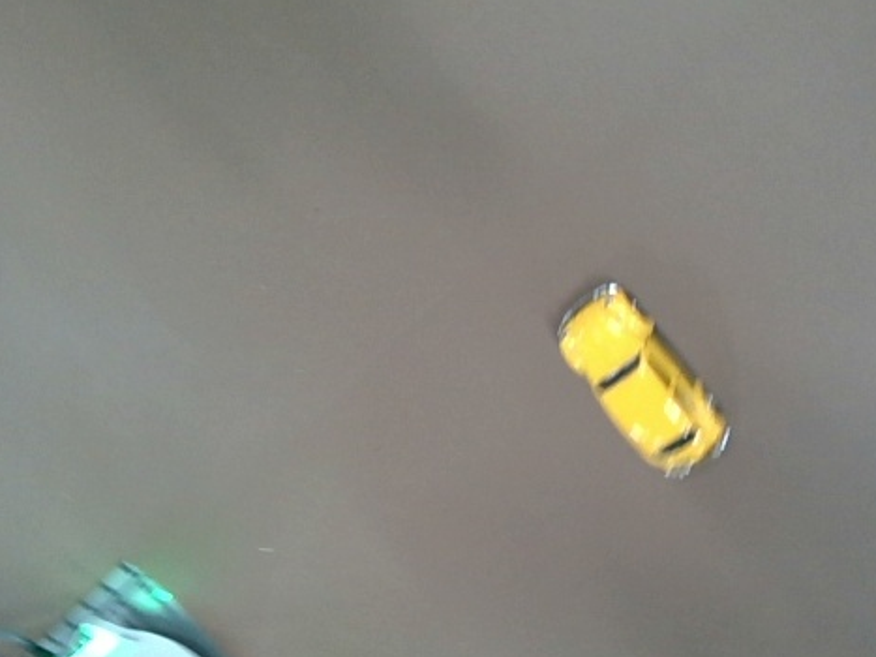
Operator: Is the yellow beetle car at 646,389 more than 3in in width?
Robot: No.
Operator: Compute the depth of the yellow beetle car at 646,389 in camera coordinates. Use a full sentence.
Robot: The range from the camera to the yellow beetle car at 646,389 is 37.8cm.
